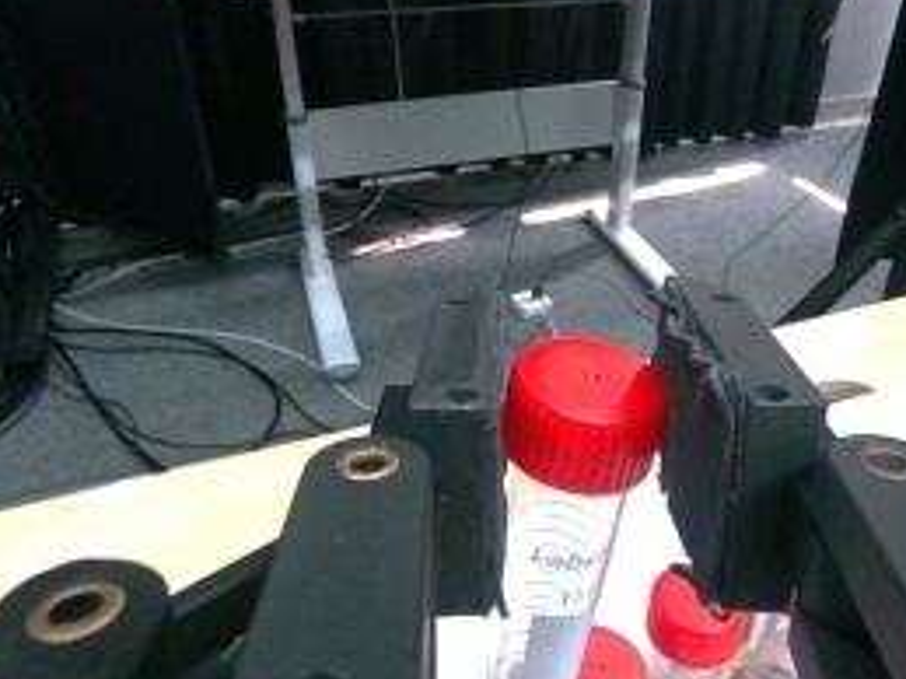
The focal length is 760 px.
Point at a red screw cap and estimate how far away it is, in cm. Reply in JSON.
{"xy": [697, 638], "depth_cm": 16.1}
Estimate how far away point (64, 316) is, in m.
1.620
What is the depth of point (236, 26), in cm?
182.5
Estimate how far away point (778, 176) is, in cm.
225.9
